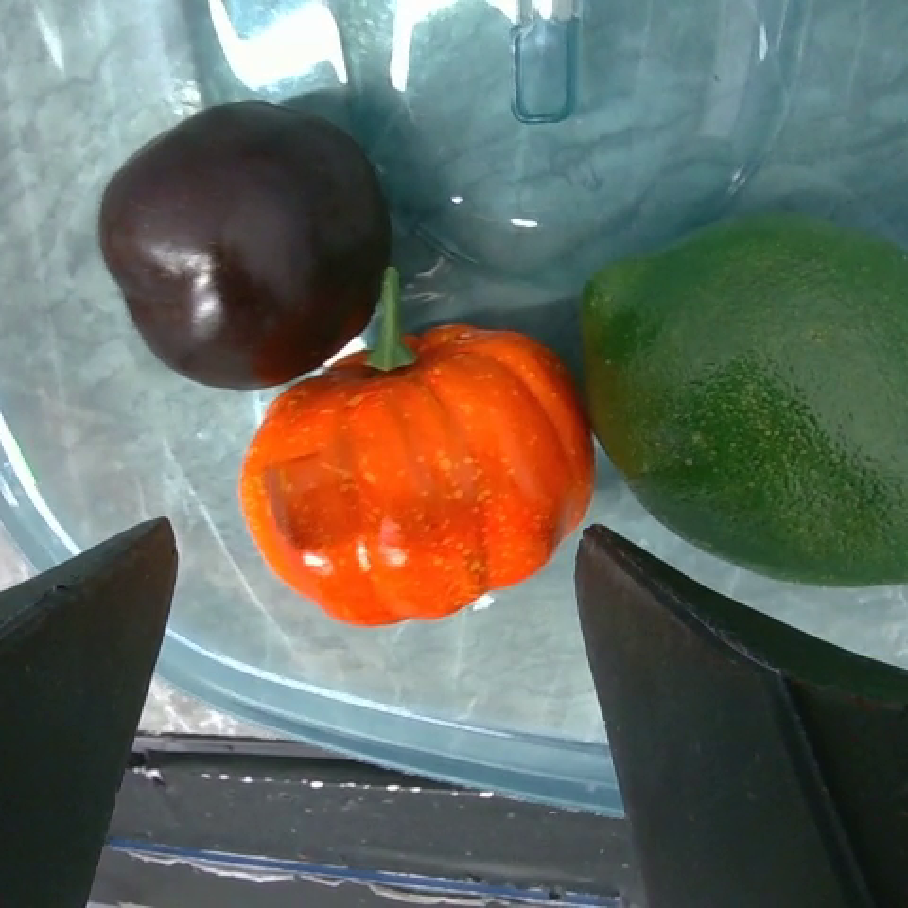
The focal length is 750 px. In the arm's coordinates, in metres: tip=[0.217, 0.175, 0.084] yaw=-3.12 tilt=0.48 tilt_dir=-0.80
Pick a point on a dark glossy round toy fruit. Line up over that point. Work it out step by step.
Dark glossy round toy fruit: pixel (244, 222)
Spot straight below the gripper: (369, 542)
Error right in the picture ≈ -0.034 m
Error up in the picture ≈ 0.057 m
Picture right, in the arm's axes = (cos(yaw), sin(yaw)) = (cos(-3.12), sin(-3.12)) = (-1.000, -0.022)
Picture up, in the arm's axes = (-sin(yaw), cos(yaw)) = (0.022, -1.000)
Move = error right × picture right + error up × picture up = -0.034 × (-1.000, -0.022) + 0.057 × (0.022, -1.000) = (0.035, -0.056) m
Target = tip + move = (0.217, 0.175) + (0.035, -0.056) = (0.252, 0.119) m
Distance to move = √(0.035² + (-0.056)²) = 0.066 m
Lined up before moving (within 0.02 m)? 0.066 ≥ 0.02, so no
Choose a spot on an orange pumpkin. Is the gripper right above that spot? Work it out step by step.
Orange pumpkin: pixel (417, 473)
Spot straight below the gripper: (369, 542)
Error right in the picture ≈ 0.008 m
Error up in the picture ≈ 0.015 m
Picture right, in the arm's axes = (cos(yaw), sin(yaw)) = (cos(-3.12), sin(-3.12)) = (-1.000, -0.022)
Picture up, in the arm's axes = (-sin(yaw), cos(yaw)) = (0.022, -1.000)
Move = error right × picture right + error up × picture up = 0.008 × (-1.000, -0.022) + 0.015 × (0.022, -1.000) = (-0.008, -0.015) m
Target = tip + move = (0.217, 0.175) + (-0.008, -0.015) = (0.209, 0.160) m
Distance to move = √((-0.008)² + (-0.015)²) = 0.017 m
Lined up (within 0.02 m)? 0.017 < 0.02, so yes
